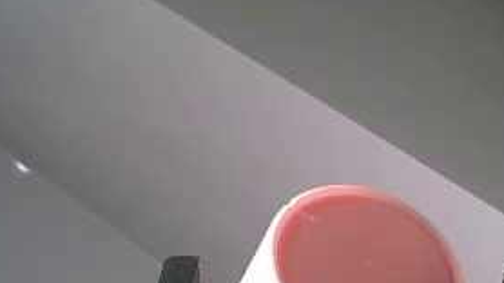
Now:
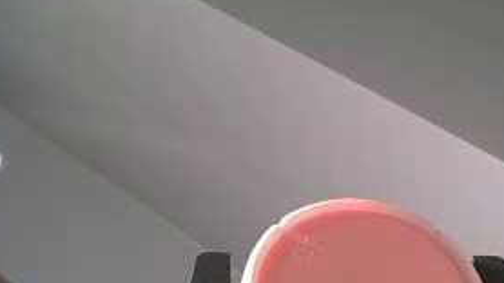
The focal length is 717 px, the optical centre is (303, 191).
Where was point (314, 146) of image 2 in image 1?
[257, 149]
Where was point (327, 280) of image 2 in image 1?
[342, 253]
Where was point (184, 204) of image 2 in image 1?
[117, 200]
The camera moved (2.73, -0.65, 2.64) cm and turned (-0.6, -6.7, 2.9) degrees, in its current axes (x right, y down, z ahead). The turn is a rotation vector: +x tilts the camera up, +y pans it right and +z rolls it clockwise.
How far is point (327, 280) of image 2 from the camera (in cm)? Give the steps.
Match in image 1: (342, 253)
Lens distortion: small
Corrected for the turn = (342, 253) rotated by (0.6, 6.7, -2.9) degrees = (430, 242)
Parallax in x = 430 − 327 = 103 px
Pixels from centre = 430 − 303 = 127 px
Depth = (focal length × move right − pixels from centre × move ahead) ÷ parallax = (717 × 2.73 − 127 × 2.64) ÷ 103 = (1957.41 − 335.28) ÷ 103 = 1622.13 ÷ 103 = 15.7 cm
